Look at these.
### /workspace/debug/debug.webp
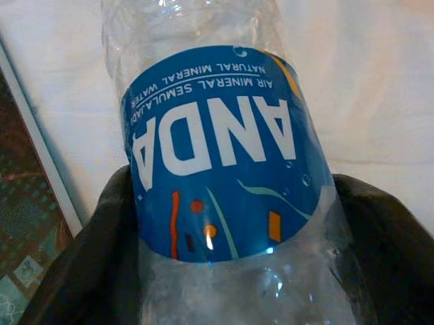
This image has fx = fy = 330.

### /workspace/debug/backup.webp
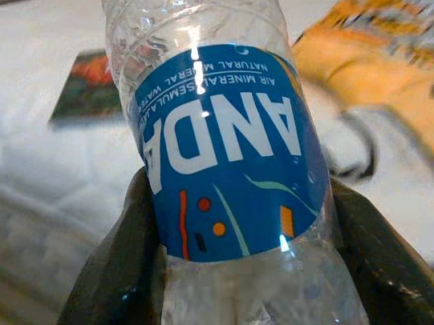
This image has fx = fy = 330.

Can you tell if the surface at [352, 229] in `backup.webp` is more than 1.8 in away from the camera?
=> yes
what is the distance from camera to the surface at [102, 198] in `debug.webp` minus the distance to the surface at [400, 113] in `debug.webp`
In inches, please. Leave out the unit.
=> -2.0
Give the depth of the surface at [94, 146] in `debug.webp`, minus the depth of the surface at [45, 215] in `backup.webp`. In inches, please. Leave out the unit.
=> -9.8
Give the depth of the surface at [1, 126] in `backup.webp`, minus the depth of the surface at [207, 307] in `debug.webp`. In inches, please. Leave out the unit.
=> 13.7
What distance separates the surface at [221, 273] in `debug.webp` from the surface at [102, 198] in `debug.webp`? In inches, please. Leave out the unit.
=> 1.4
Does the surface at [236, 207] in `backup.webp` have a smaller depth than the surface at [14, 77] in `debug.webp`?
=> yes
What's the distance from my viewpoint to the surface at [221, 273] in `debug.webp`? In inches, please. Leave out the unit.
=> 2.7
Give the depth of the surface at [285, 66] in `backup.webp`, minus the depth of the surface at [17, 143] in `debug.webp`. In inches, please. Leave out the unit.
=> -2.0
